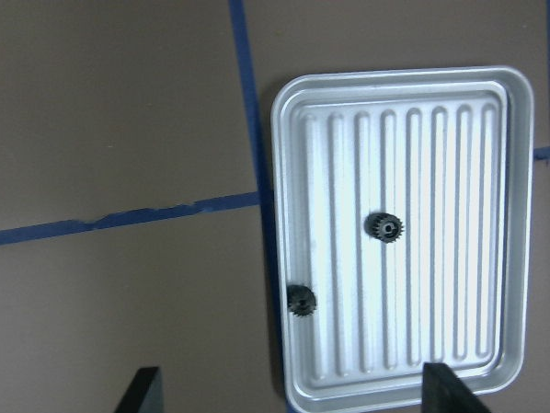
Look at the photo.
### teleop check: sideways distance from claw to the ribbed metal tray at (428, 147)? [inches] Reply in plain English.
5in to the right, more or less.

### Quick one: depth of the ribbed metal tray at (428, 147)? [inches] Reply in plain English.
Looks like 13in.

### in the cam frame, jaws up or down toward the ribbed metal tray at (428, 147)
Reply in plain English.
The gripper should go up.

### Sideways, where's the small black bearing gear at (302, 298) compared to the fingertips? [inches] Reply in plain English.
I'd say 1in to the right.

